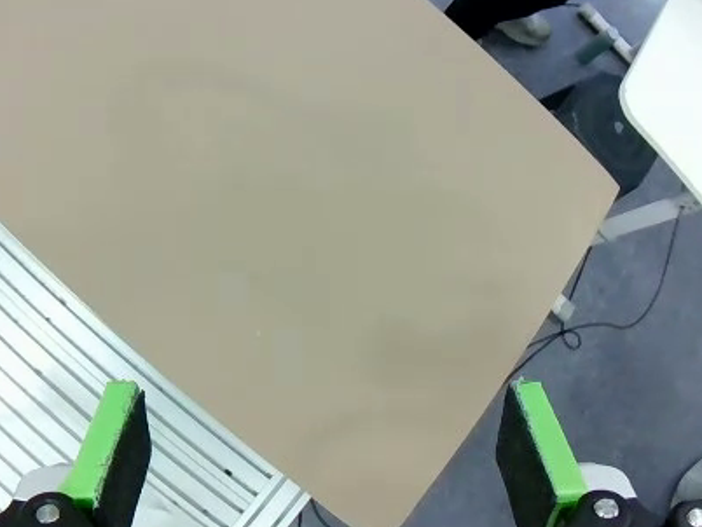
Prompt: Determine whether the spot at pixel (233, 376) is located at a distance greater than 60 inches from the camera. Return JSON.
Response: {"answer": false}

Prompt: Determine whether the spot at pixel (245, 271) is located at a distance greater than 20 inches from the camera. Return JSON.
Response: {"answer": true}

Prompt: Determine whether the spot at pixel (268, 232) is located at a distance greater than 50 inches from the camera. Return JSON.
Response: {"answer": false}

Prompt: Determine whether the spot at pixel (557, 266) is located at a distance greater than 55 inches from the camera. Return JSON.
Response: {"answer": false}

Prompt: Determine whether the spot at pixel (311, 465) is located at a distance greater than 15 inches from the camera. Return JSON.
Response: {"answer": true}

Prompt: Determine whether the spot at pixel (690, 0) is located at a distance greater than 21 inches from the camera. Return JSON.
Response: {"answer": true}

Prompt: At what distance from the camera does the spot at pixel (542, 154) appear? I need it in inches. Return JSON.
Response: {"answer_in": 33.1}

